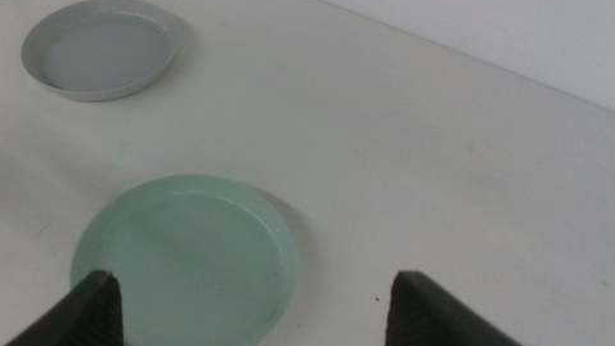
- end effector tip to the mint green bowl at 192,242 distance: 0.397 metres.
